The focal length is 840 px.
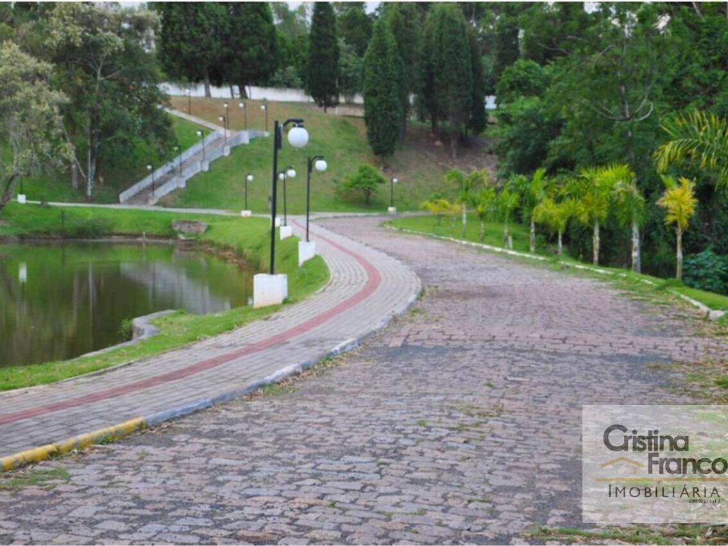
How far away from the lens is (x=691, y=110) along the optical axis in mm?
28424

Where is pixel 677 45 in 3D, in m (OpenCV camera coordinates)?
(11.05, -8.02, 29.55)

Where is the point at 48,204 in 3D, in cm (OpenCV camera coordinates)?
(-1765, -384, 4668)

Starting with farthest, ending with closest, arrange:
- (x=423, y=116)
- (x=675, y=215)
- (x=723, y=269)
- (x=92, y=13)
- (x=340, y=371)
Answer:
(x=423, y=116) > (x=92, y=13) > (x=723, y=269) > (x=675, y=215) > (x=340, y=371)

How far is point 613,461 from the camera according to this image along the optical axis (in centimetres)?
588

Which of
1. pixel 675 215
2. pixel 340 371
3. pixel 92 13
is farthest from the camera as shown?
pixel 92 13

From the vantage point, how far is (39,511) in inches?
191

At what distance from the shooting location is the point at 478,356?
9906 millimetres

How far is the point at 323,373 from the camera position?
929 centimetres

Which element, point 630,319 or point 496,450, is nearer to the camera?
point 496,450

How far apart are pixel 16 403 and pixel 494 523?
17.5ft

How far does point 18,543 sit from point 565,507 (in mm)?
3060

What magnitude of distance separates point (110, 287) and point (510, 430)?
20.8 meters

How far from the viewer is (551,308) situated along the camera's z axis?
1389 centimetres

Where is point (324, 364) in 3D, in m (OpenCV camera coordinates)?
(-0.46, 1.07, 9.73)

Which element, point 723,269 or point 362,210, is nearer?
point 723,269

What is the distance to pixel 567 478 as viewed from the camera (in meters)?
5.52

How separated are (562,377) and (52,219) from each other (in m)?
40.3

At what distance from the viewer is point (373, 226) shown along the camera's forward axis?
40660mm

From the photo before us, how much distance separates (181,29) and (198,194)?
55.8 feet

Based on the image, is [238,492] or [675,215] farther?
[675,215]

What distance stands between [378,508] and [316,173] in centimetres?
5895

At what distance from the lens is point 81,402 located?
25.7 ft
